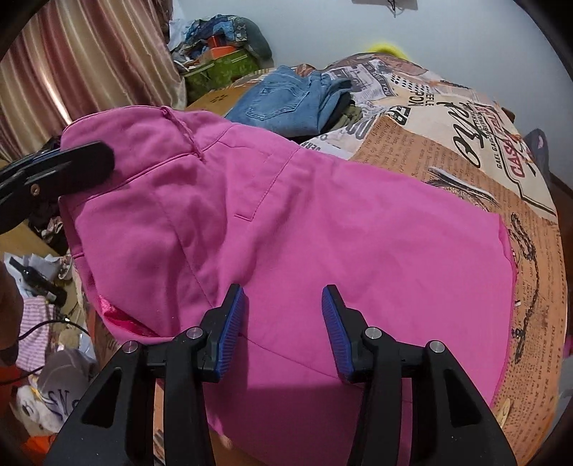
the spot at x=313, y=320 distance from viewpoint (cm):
11.3
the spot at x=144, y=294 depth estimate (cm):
10.0
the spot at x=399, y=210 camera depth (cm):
15.5
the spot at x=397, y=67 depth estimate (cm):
46.0
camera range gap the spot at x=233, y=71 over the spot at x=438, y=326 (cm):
113.7
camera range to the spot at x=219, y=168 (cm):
16.6
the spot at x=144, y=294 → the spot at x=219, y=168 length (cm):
11.1
